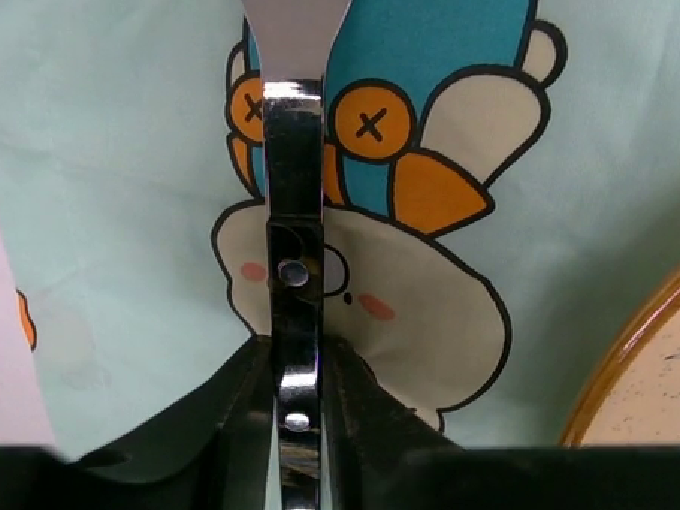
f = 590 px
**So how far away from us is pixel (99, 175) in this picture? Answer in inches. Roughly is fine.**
That's 6 in.

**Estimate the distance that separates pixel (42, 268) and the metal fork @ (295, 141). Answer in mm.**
Just about 110 mm.

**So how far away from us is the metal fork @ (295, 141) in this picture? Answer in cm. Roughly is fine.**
11 cm.

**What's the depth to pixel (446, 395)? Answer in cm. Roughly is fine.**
Looks like 14 cm.

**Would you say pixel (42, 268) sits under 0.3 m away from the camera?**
yes

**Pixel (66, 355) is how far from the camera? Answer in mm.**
Close to 193 mm.

